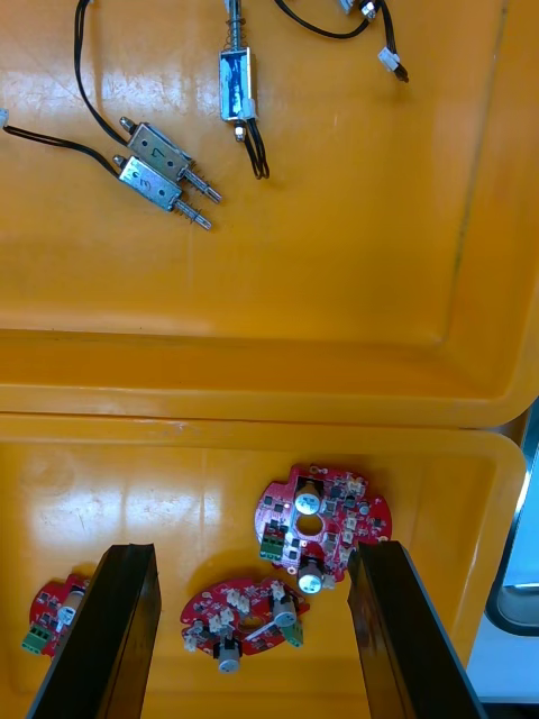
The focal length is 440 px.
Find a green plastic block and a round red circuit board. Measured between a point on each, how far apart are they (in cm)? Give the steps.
Green plastic block: at (36, 640), depth ≈ 32.1 cm
Round red circuit board: at (45, 608), depth ≈ 32.2 cm
Offset in the image plane ≈ 2.4 cm
Depth offset = 32.2 - 32.1 = 0.1 cm
Total distance = √(offset in the image plane² + depth offset²) = √(2.4² + 0.1²) = 2.4 cm
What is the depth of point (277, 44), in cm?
21.4
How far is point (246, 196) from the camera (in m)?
0.237
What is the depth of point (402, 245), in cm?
24.8
